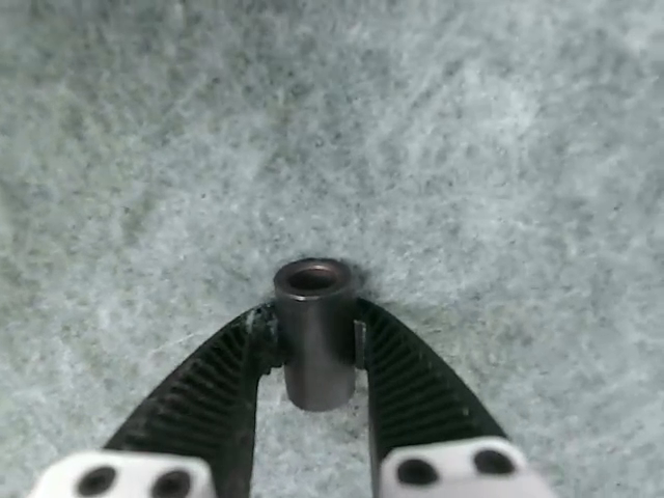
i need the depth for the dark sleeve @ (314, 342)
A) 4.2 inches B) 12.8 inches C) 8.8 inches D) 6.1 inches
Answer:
A
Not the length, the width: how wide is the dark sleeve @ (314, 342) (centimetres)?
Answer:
1.7 centimetres.
